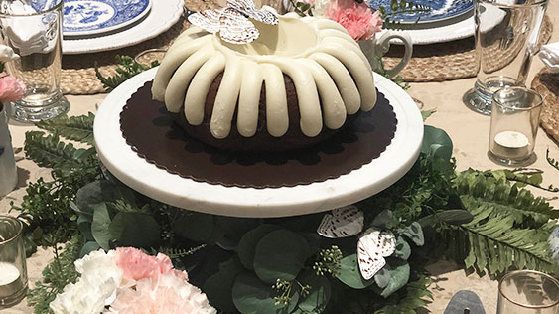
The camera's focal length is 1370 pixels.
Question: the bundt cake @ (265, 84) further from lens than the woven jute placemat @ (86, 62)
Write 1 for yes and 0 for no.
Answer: 0

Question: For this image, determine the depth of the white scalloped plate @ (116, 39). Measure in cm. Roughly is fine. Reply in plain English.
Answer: The z-distance from the camera to the white scalloped plate @ (116, 39) is 175 centimeters.

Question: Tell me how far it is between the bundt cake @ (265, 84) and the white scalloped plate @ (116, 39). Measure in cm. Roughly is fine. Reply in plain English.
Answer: The real-world distance between the bundt cake @ (265, 84) and the white scalloped plate @ (116, 39) is approximately 48 centimeters.

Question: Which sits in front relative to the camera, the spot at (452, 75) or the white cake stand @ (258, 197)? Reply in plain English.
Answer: Weighing the spot at (452, 75) against the white cake stand @ (258, 197) for camera distance, the nearer is the white cake stand @ (258, 197).

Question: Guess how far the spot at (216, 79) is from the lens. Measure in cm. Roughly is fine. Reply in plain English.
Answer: In camera coordinates, the spot at (216, 79) has a depth of 134 centimeters.

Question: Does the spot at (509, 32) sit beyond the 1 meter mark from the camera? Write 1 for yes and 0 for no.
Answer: 1

